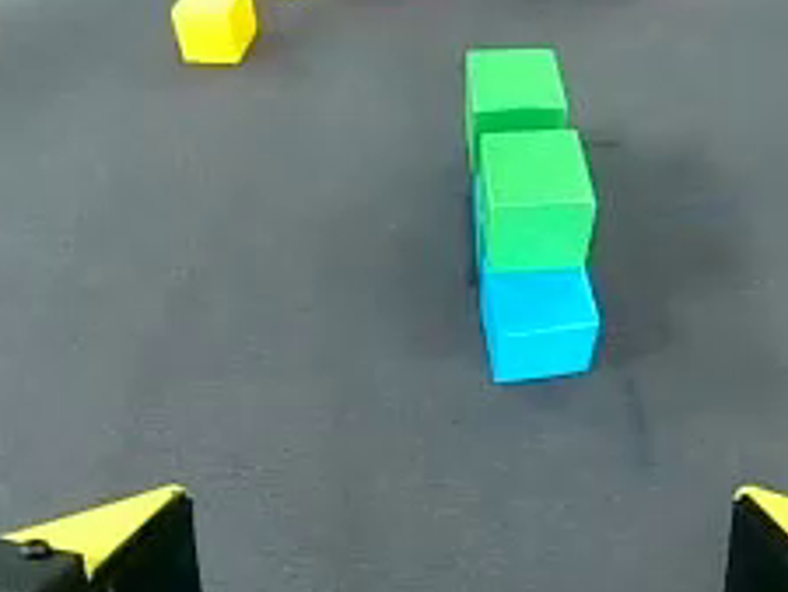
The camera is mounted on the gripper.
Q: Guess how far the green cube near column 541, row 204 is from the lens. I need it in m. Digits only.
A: 0.201
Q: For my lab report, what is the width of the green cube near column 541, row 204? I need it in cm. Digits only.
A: 3.1
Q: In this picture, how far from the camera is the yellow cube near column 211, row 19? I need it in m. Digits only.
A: 0.317
